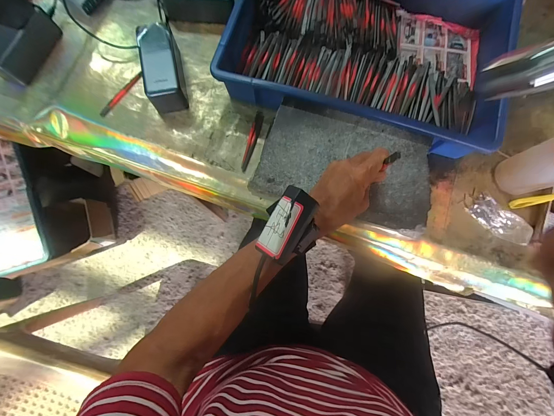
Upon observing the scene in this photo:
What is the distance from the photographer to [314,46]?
1.411 feet

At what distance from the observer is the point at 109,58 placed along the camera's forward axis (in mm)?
443

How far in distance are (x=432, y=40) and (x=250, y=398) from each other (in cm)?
60.7

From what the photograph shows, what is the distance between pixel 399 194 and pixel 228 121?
0.293 meters

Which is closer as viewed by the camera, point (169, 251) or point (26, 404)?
point (26, 404)

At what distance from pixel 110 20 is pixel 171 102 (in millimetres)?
216

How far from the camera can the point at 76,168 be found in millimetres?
821

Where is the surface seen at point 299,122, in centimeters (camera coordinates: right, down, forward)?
(3.2, -12.5, 38.1)

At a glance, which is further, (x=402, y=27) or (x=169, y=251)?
(x=169, y=251)

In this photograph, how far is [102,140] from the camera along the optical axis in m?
0.437

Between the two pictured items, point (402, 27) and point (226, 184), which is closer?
point (226, 184)

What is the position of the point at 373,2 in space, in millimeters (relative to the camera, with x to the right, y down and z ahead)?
(168, -358, 454)

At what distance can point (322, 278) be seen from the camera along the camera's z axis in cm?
91.0

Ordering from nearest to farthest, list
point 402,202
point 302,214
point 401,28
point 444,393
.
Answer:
1. point 302,214
2. point 402,202
3. point 401,28
4. point 444,393

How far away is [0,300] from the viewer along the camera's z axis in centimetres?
78.3

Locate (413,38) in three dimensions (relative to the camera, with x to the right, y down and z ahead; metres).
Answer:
(0.245, -0.304, 0.467)

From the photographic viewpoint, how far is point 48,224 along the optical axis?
0.747 meters

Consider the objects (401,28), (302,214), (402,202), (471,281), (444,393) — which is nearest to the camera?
(302,214)

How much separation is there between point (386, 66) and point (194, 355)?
473mm

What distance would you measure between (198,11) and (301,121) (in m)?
0.286

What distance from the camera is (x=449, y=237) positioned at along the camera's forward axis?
1.327 ft

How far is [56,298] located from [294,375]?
0.942 metres

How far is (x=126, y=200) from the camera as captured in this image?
93.0cm
